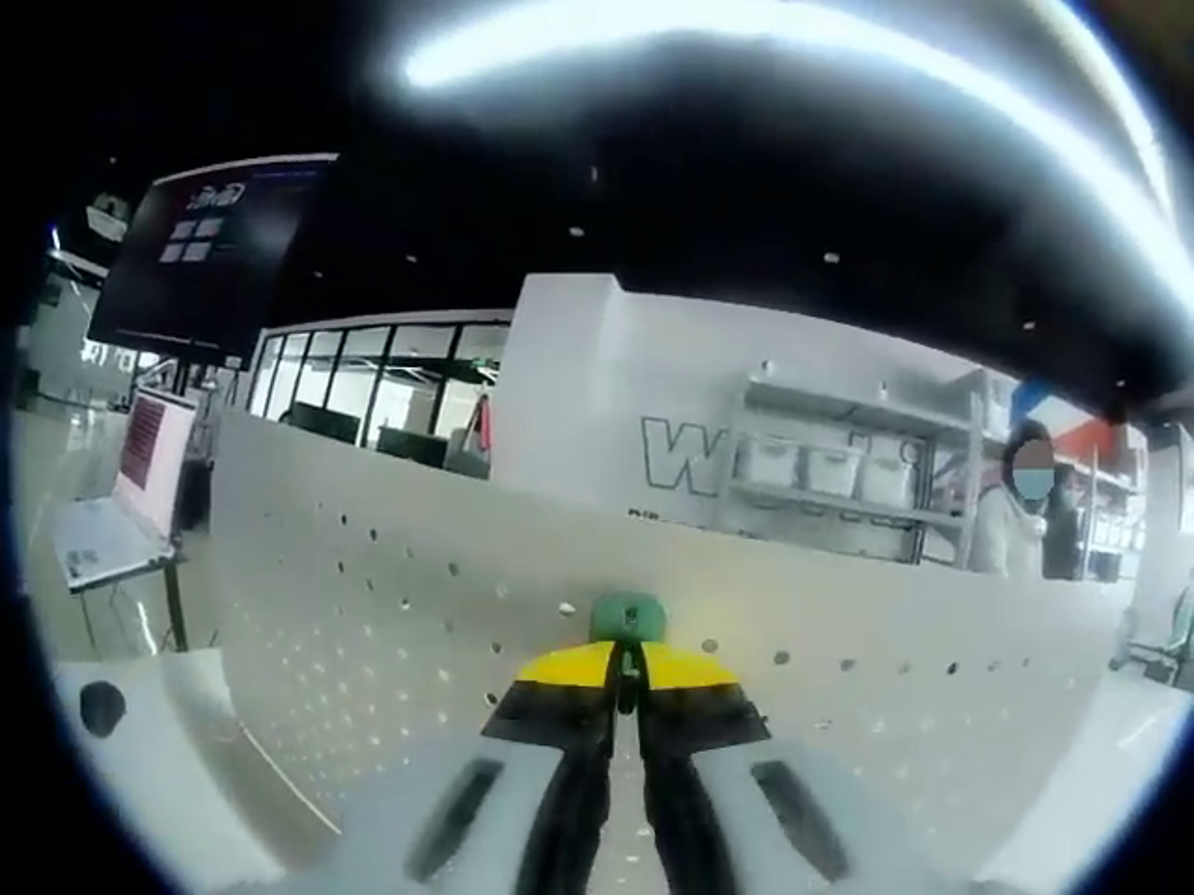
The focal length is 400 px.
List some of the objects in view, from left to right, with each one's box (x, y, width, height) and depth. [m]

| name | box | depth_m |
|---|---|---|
| black computer monitor | [284, 401, 76, 43] | 2.287 |
| black computer monitor | [377, 427, 71, 41] | 2.838 |
| metal wall shelf | [731, 479, 234, 51] | 1.901 |
| white storage bin | [737, 436, 63, 51] | 1.885 |
| metal wall shelf | [744, 377, 226, 65] | 1.938 |
| white storage bin | [804, 446, 60, 52] | 1.797 |
| white storage bin | [858, 457, 54, 50] | 1.750 |

